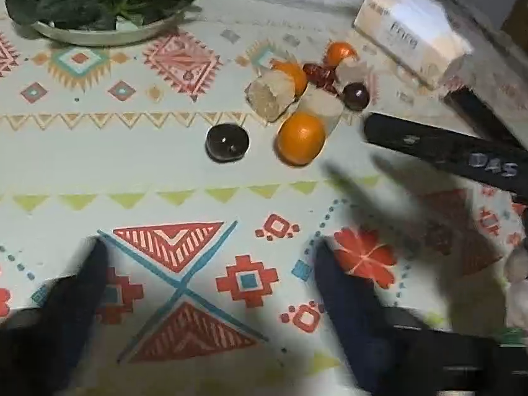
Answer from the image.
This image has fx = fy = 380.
> The dark fruit: how wide? No need to be exact.
~3 cm.
> which one is more distant the tissue pack or the dark fruit
The tissue pack.
